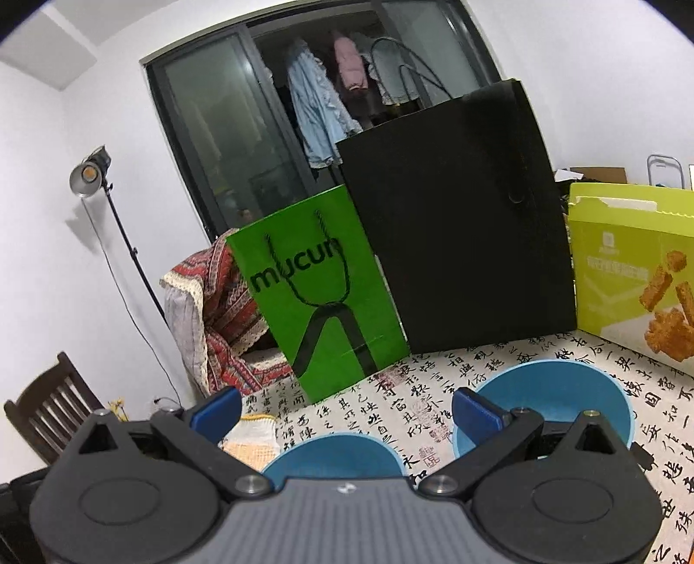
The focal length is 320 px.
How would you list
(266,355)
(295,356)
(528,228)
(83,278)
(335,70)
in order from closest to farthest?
(528,228)
(295,356)
(266,355)
(83,278)
(335,70)

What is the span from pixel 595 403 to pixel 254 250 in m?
0.397

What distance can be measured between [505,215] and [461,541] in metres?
0.359

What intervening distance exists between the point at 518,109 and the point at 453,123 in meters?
0.078

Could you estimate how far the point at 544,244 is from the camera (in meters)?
0.320

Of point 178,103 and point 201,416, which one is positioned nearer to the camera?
point 201,416

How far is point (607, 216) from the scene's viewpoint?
24.8 centimetres

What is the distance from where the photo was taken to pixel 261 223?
371 millimetres

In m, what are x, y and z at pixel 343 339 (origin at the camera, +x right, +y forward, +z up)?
(-0.007, 0.441, -0.036)

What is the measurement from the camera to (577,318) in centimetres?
34.6

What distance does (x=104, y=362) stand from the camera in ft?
3.784

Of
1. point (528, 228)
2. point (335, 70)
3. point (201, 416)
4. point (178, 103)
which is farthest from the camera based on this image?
point (335, 70)

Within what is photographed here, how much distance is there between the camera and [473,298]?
39.1 centimetres

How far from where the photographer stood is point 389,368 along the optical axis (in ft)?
1.528

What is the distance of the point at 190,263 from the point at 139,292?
2.510 ft

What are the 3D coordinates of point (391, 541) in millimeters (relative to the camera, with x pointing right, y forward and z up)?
(7, 41, -36)

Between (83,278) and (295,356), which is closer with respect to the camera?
(295,356)

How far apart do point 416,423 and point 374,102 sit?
9.012 ft

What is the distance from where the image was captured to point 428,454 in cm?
29.8

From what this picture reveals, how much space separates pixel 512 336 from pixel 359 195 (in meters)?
0.272

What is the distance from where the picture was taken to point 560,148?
6.291ft

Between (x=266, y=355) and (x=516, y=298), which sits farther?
(x=266, y=355)

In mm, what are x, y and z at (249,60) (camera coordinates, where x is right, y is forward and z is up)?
(-598, 1439, 1535)
